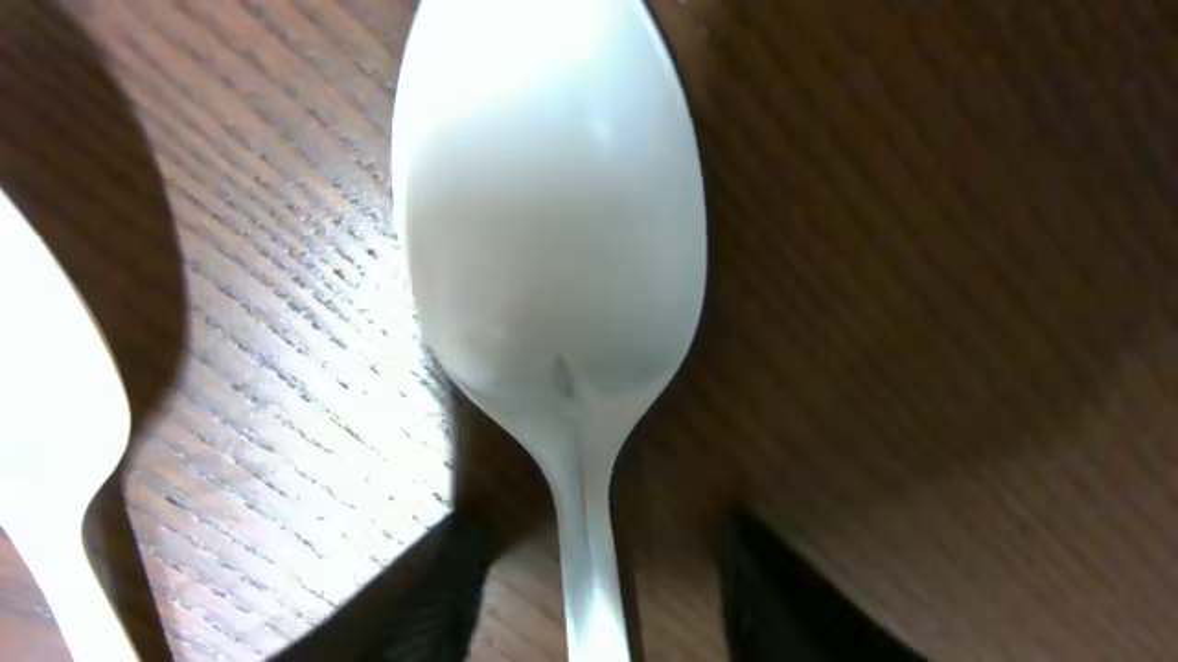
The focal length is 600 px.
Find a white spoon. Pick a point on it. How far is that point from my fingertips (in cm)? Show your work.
Where the fingertips would meet: pixel (587, 544), depth ~ 9.5 cm
White spoon: pixel (549, 182), depth ~ 7.0 cm
Forward = object depth - fingertip depth = 7.0 - 9.5 = -2.5 cm
Right of the fingertips ~ -0.4 cm
Down from the fingertips ~ -5.1 cm
Total distance = sqrt(forward**2 + right**2 + down**2) = sqrt((-2.5)**2 + (-0.4)**2 + (-5.1)**2) = 5.7 cm
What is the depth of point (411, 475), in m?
0.090
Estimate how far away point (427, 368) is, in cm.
8.2
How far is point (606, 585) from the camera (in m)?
0.095
